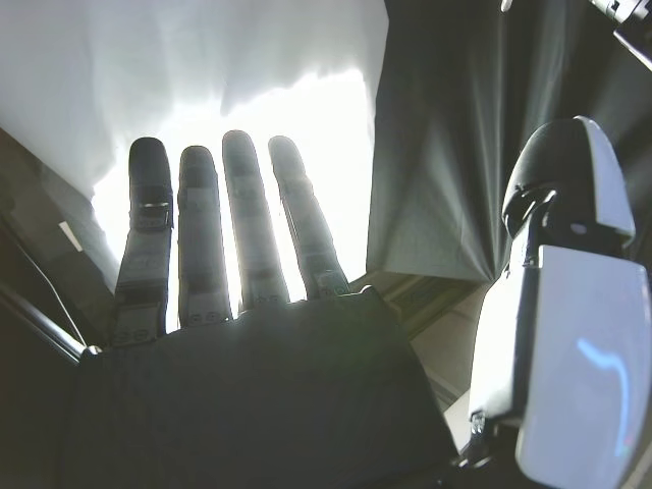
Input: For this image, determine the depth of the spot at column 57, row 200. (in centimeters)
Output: around 35.2 centimeters
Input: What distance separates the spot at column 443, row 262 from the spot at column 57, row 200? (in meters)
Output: around 1.048 meters
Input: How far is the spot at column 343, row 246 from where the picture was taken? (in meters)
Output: around 0.900 meters
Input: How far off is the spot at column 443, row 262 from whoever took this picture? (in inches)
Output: around 44.2 inches
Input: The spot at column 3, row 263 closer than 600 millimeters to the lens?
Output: yes
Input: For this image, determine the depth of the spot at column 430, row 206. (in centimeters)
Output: around 102.4 centimeters
